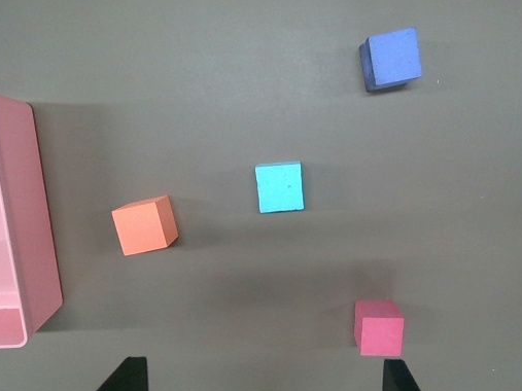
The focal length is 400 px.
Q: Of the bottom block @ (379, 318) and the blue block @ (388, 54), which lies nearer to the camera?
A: The blue block
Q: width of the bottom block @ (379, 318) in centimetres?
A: 6.9 cm
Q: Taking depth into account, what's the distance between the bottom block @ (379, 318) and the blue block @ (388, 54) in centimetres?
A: 34.6 cm
